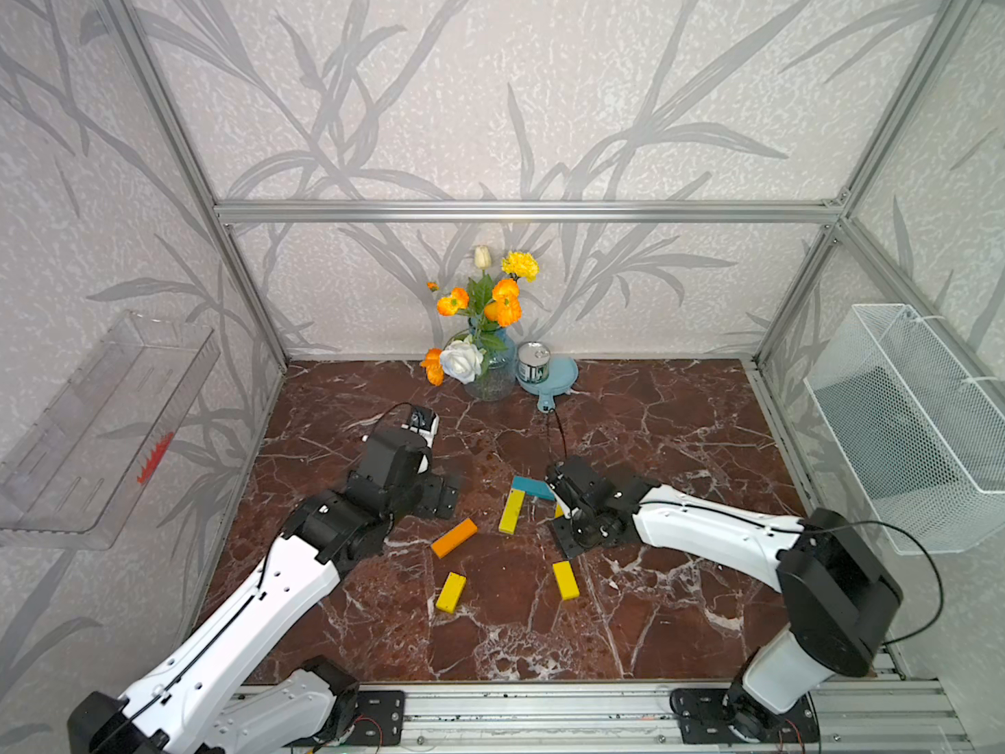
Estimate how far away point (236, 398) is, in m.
1.090
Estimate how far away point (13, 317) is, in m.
0.596
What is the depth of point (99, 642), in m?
0.719
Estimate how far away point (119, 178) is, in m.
0.755
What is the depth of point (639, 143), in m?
0.895
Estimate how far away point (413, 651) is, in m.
0.813
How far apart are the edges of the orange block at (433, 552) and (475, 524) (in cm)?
9.1
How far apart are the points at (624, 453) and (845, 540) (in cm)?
59.3
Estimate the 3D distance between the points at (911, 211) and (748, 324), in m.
0.404
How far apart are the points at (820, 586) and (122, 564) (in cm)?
91.5
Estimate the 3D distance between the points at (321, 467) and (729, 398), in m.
0.911
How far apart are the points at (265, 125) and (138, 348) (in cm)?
42.8
